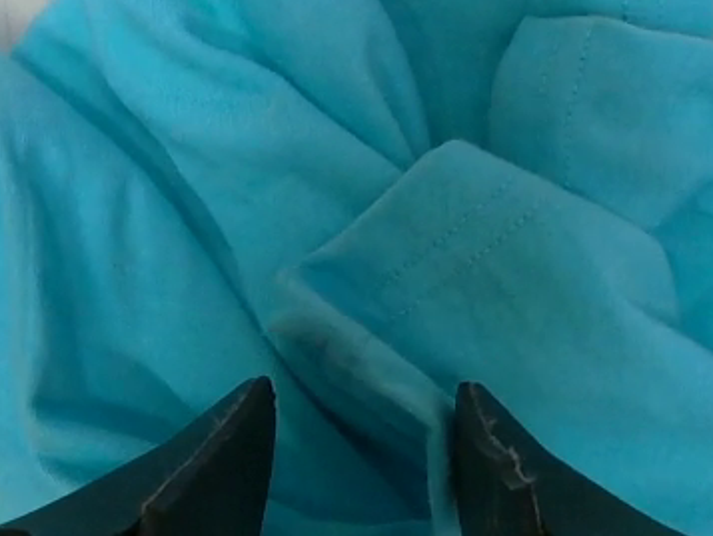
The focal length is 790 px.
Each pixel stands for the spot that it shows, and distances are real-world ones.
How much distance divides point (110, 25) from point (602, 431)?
12.4cm

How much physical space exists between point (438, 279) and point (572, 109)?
0.040 metres

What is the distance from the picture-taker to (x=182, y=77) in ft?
0.513

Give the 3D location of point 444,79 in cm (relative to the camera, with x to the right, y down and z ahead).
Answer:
(1.8, -3.9, 16.3)

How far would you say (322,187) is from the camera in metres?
0.152

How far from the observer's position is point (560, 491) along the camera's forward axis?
91mm

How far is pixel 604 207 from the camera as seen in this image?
5.68 inches

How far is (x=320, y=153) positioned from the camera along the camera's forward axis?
0.150 metres

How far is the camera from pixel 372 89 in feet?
0.489

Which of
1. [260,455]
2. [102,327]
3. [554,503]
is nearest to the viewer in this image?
[554,503]

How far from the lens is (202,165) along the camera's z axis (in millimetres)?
160

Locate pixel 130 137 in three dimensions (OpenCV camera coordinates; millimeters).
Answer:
(-47, -27, 166)

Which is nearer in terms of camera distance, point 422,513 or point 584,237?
point 584,237

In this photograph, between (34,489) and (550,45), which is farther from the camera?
(34,489)

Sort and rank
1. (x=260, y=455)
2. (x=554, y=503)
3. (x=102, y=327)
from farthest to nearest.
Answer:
(x=102, y=327) → (x=260, y=455) → (x=554, y=503)

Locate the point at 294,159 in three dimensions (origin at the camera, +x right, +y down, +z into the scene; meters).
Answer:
(-0.012, -0.021, 0.152)

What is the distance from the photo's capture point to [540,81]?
0.147 m

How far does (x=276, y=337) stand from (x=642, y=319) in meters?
0.069

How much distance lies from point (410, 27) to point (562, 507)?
0.355ft

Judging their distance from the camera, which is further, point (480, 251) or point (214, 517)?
point (480, 251)

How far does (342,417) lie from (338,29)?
76mm

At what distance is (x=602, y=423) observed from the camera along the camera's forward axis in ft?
0.482

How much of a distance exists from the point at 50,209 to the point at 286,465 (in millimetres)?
68
